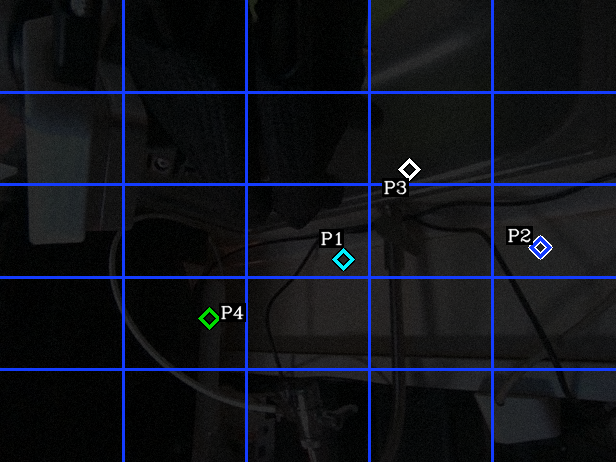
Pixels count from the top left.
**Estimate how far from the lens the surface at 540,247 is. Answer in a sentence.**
Relative to the camera, the surface at 540,247 sits at a depth of 48.8 centimetres.

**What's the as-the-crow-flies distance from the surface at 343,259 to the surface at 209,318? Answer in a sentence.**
distance from the surface at 343,259 to the surface at 209,318 is roughly 24.8 centimetres

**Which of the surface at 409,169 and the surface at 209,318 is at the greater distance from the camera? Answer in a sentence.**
Of the surface at 409,169 and the surface at 209,318, the camera is farther from the surface at 209,318.

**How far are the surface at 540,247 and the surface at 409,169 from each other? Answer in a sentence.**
The surface at 540,247 and the surface at 409,169 sit about 19.2 centimetres from each other.

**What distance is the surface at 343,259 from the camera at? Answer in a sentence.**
Looking through the camera, the surface at 343,259 is about 66.2 centimetres away.

